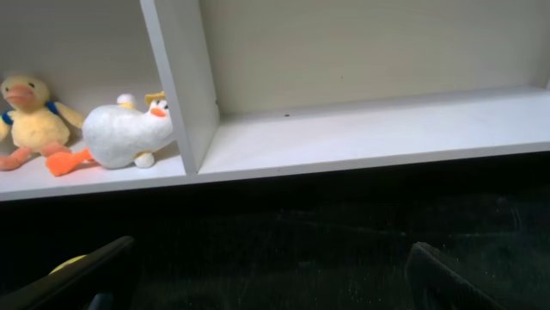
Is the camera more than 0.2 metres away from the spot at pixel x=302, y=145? Yes
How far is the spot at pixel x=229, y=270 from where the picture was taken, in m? 0.302 metres
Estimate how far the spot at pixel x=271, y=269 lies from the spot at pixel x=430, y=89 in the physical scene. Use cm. 39.0 centimetres
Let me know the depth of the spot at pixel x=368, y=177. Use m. 0.402 metres
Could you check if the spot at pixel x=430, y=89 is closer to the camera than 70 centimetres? Yes
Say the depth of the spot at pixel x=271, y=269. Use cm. 29.6 centimetres
